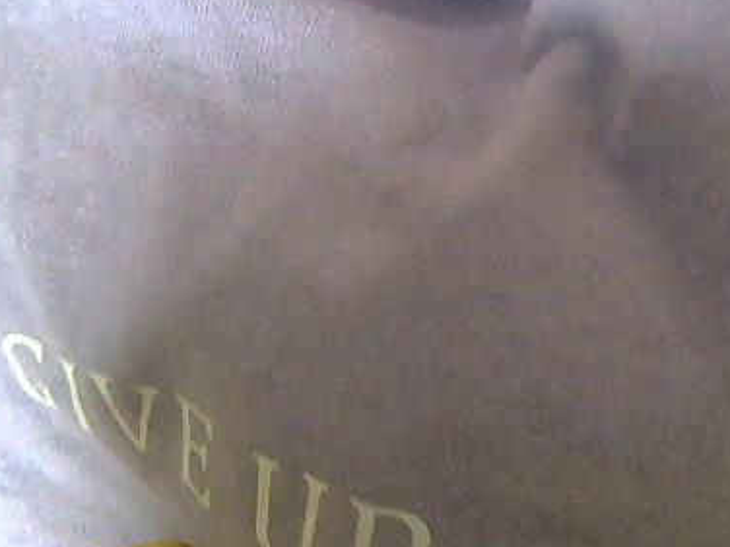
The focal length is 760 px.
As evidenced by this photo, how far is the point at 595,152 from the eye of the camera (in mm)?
76

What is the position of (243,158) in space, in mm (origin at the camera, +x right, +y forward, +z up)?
(-15, 101, 15)

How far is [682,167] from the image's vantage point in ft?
0.23

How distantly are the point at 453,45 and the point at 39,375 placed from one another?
79mm

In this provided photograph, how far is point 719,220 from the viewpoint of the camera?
69mm

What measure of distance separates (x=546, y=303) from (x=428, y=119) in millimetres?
28

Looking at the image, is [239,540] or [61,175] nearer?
[239,540]

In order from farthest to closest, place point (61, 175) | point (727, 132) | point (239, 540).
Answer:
point (61, 175), point (239, 540), point (727, 132)

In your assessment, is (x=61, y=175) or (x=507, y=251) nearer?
(x=507, y=251)

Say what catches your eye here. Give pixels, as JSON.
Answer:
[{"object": "t-shirt", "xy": [404, 208]}]

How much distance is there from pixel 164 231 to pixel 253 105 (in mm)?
21

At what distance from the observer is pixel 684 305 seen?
70mm

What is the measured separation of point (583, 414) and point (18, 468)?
9.6cm

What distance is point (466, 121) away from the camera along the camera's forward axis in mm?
87

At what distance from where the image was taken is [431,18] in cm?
9.5

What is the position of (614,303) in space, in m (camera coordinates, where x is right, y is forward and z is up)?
(0.024, 0.072, -0.003)

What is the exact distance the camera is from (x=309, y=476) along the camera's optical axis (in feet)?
0.27

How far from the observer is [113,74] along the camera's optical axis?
11.3cm
